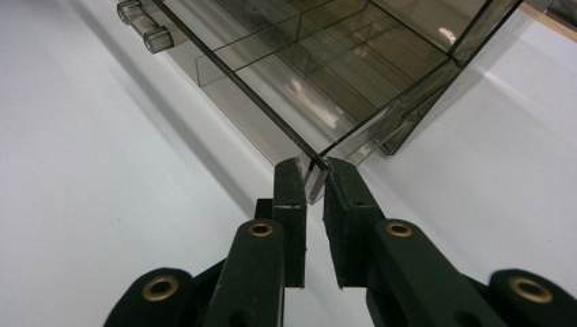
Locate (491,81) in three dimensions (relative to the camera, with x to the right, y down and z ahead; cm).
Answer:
(16.5, -6.6, 23.7)

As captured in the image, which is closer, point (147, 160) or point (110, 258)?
point (110, 258)

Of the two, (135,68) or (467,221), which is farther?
(135,68)

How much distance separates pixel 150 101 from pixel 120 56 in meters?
0.046

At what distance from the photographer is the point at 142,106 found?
7.03 inches

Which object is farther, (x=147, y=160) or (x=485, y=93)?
(x=485, y=93)

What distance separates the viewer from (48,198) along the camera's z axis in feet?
0.470

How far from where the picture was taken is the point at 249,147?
174 millimetres

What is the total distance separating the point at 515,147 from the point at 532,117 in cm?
4.1

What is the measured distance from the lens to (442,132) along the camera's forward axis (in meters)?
0.201

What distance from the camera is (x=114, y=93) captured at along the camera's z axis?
181mm

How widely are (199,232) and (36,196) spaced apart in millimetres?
81

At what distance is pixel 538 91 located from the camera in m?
0.239

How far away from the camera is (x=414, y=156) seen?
7.39 inches

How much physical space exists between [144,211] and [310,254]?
0.085 meters

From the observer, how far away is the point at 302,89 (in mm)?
199

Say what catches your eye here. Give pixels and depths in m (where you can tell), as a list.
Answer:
- small clear handle (146,27)
- drawer (320,82): 0.199 m

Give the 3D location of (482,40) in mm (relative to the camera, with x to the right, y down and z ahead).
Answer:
(75, -48, 114)
